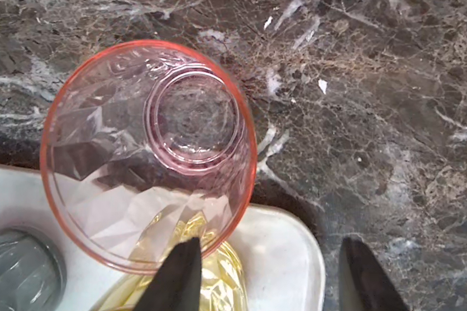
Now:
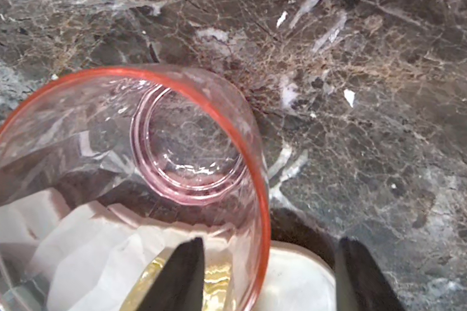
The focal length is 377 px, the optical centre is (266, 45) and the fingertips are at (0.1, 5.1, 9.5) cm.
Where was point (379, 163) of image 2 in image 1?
[347, 140]
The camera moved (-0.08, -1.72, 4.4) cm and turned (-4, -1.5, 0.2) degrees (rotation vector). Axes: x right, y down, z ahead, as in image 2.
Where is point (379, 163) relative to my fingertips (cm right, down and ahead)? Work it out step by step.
Same point in image 1: (347, 140)
Lens distortion: small
Without the rotation = (347, 140) rotated by (4, 1.5, -0.2) degrees = (356, 113)
Disparity in y = 113 - 163 = -50 px
Pixels from centre = 113 - 45 = 68 px
Depth = (focal length × move down - pixels from centre × move ahead) / disparity = (377 × (-1.72) - 68 × 4.4) / (-50) = (-648.44 - 299.2) / (-50) = -947.64 / (-50) = 19.0 cm
Right of the camera ≈ 5.7 cm
Down from the camera ≈ 5.5 cm
From the fingertips = (right, down, depth) - fingertips = (5.7, 5.5, 19.0) - (0.1, 5.1, 9.5) = (5.6, 0.4, 9.5) cm
If I closed now, would that point be between the fingertips? no
